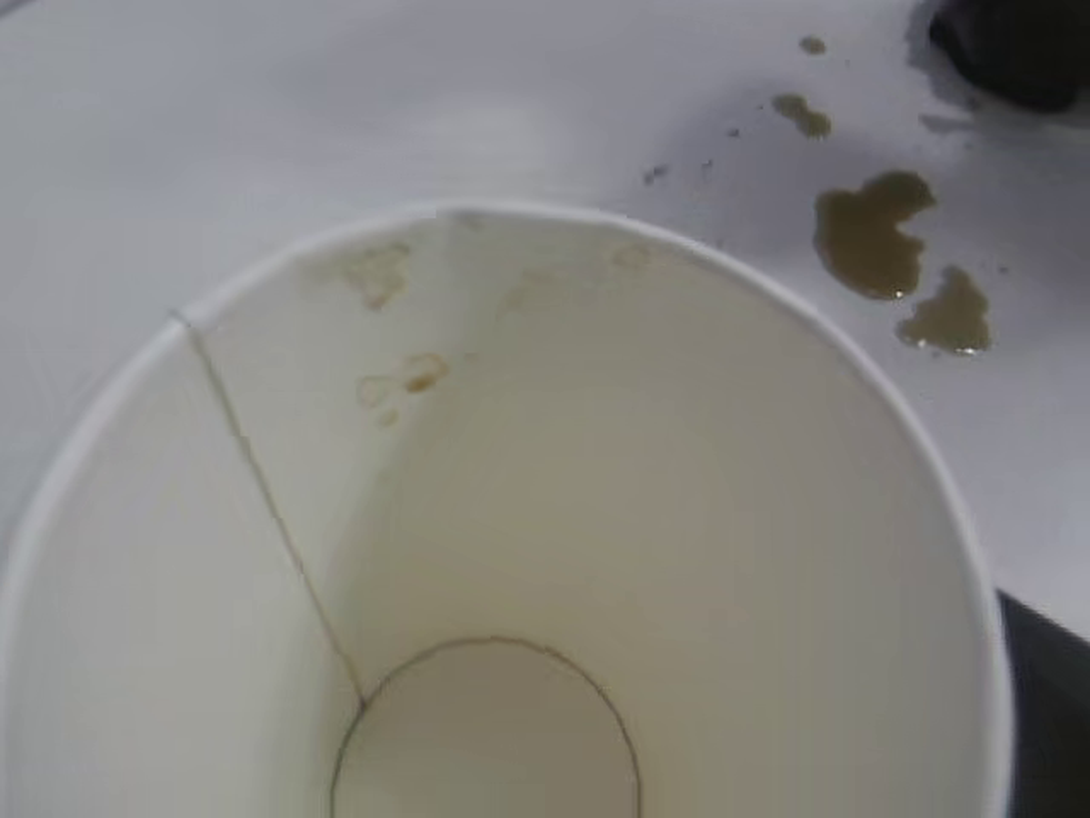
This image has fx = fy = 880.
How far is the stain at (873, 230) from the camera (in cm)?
25.0
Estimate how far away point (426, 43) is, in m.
0.288
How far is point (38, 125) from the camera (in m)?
0.258
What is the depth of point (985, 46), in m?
0.281
